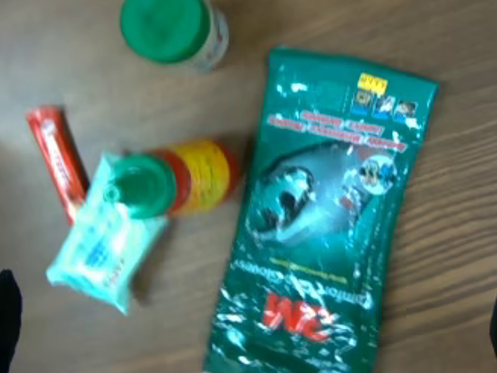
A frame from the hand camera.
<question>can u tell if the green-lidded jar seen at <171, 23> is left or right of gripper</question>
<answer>Left!</answer>
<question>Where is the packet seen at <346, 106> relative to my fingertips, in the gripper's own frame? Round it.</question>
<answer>The fingertips will meet the packet seen at <346, 106> after a gripper-frame move of 7 centimeters to the right, 8 centimeters down and 30 centimeters forward.</answer>
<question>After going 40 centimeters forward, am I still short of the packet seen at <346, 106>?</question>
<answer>No</answer>
